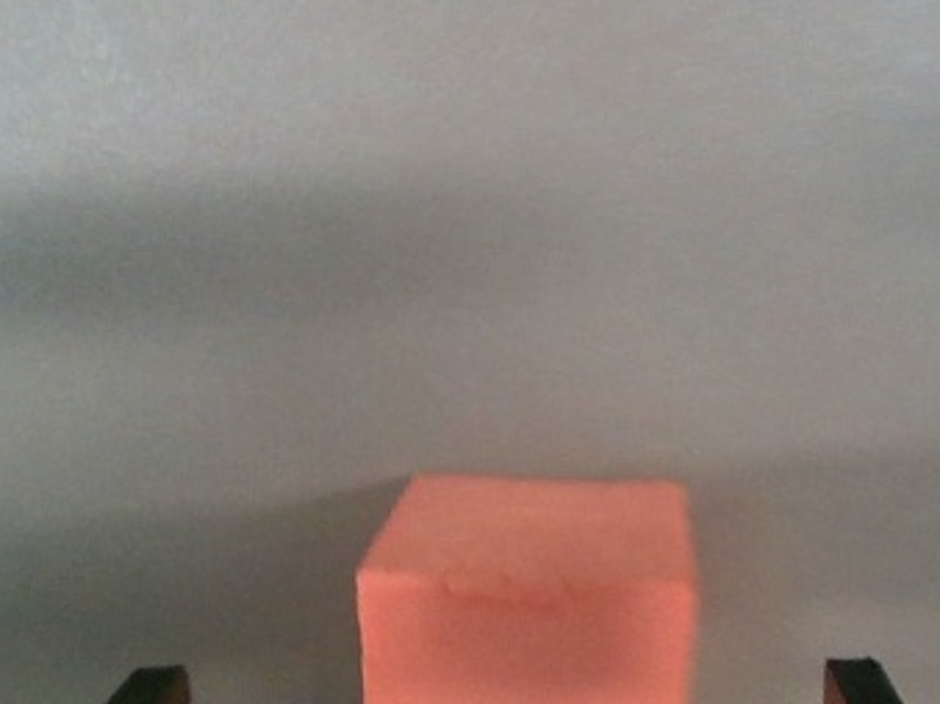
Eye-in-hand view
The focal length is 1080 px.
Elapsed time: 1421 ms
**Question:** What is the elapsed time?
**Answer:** The elapsed time is 1421 ms.

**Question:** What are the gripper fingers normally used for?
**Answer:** Grasping and holding objects

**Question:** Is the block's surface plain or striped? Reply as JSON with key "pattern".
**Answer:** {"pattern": "plain"}

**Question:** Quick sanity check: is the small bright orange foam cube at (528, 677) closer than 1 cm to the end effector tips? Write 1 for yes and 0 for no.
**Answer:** 0

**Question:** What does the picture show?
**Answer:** An orange-red block sits on a plain grey surface, with the dark tips of a gripper at the bottom corners.

